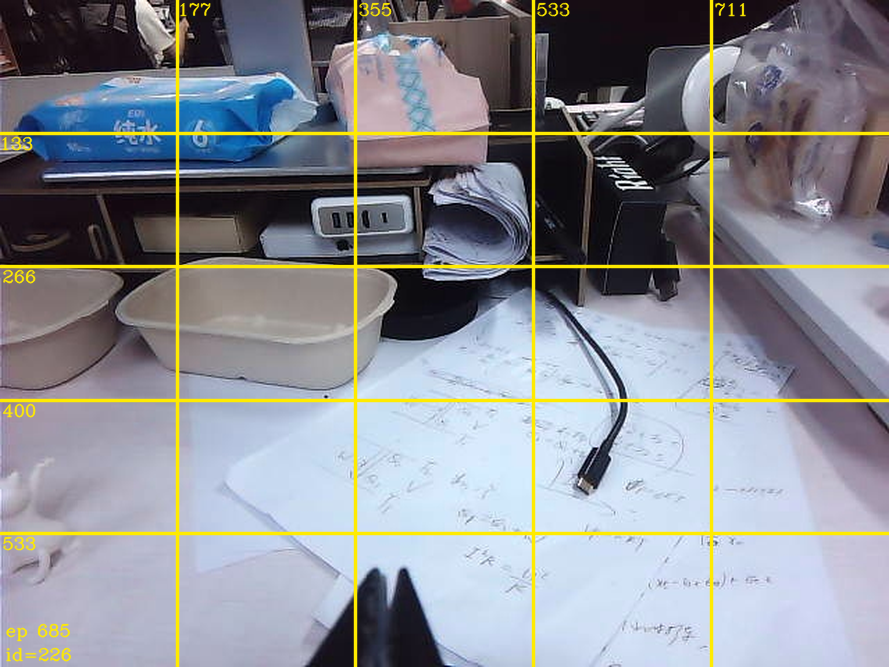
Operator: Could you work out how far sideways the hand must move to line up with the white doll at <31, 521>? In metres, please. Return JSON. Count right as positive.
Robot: {"right_m": -0.195}
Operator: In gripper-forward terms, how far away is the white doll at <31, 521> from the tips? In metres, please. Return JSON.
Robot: {"value_m": 0.144}
